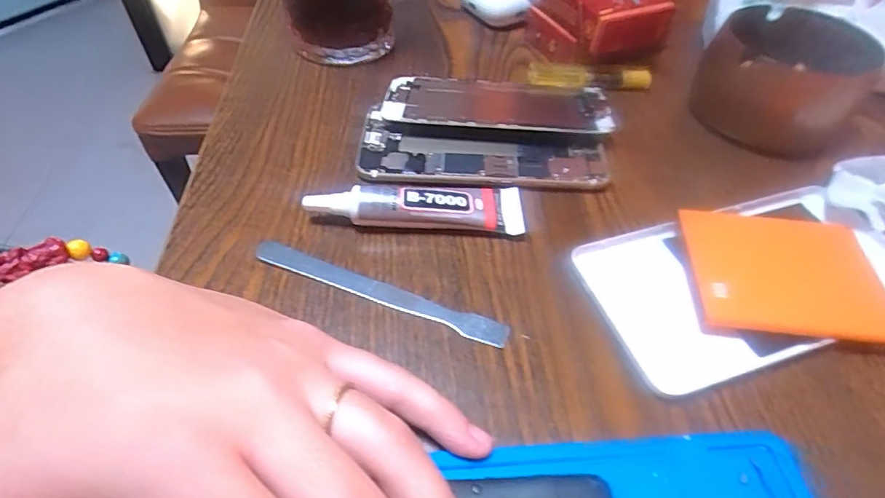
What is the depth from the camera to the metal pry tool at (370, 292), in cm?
21.6
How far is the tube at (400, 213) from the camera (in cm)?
24.2
